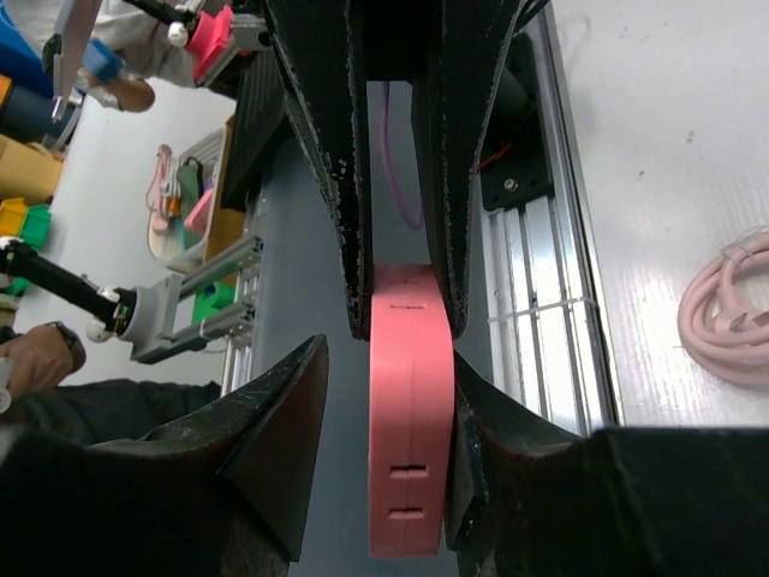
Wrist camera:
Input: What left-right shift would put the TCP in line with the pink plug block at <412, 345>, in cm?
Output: 0.9 right
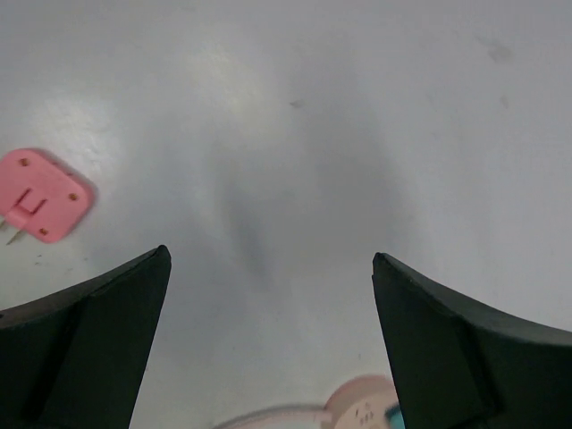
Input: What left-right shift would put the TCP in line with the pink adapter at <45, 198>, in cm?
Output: 17.9 left
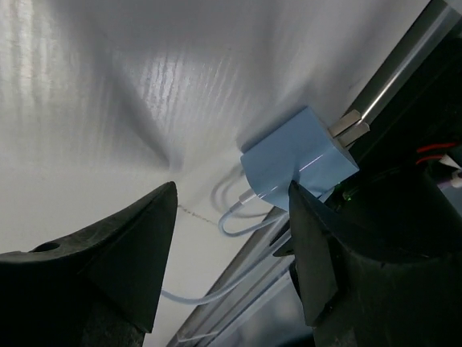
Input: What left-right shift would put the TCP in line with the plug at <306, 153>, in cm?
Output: 3.4 right
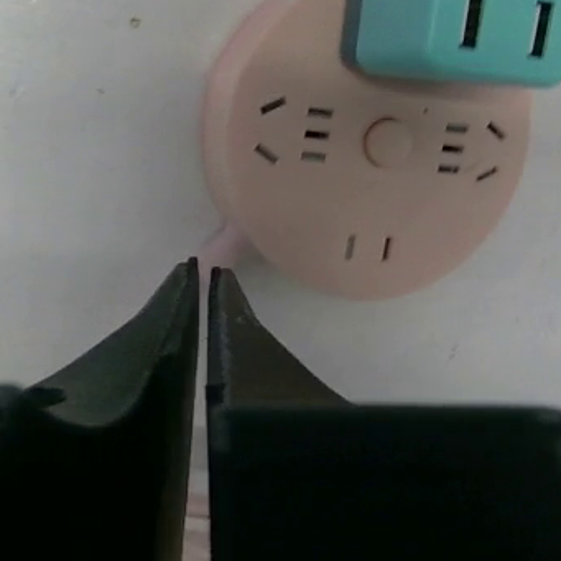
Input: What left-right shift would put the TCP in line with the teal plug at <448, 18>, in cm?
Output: 5.2 right
